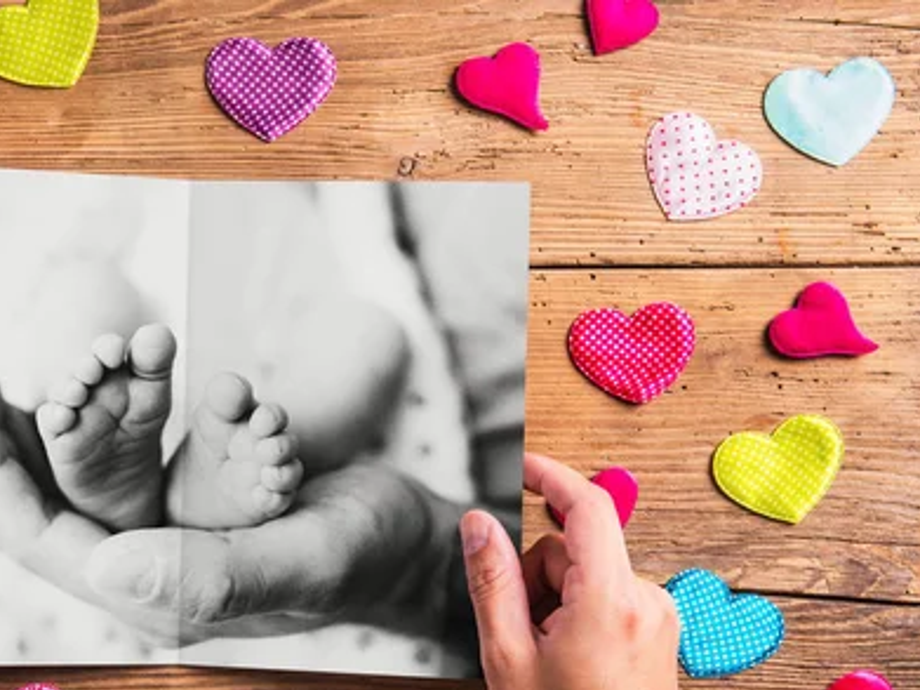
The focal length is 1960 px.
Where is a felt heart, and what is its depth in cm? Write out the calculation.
Location: (269, 83)
Endpoints: (205, 83), (335, 78)
Apparent size = √((335 - 205)² + (83 - 78)²) = 130 px
Physical size ≈ 5.8 cm
Depth = focal length × physical size / apparent size = 1960 × 5.8 / 130 = 87.4 cm
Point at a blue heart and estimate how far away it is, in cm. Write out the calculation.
Location: (831, 109)
Endpoints: (768, 121), (892, 95)
Apparent size = √((892 - 768)² + (121 - 95)²) = 127 px
Physical size ≈ 5.7 cm
Depth = focal length × physical size / apparent size = 1960 × 5.7 / 127 = 88.0 cm
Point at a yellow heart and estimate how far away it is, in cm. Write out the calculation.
Location: (780, 467)
Endpoints: (718, 486), (843, 448)
Apparent size = √((843 - 718)² + (486 - 448)²) = 131 px
Physical size ≈ 5.8 cm
Depth = focal length × physical size / apparent size = 1960 × 5.8 / 131 = 86.8 cm
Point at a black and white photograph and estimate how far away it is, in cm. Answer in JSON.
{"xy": [180, 415], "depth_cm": 85.9}
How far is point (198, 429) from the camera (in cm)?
85.9
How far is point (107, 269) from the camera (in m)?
0.855
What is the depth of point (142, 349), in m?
0.855
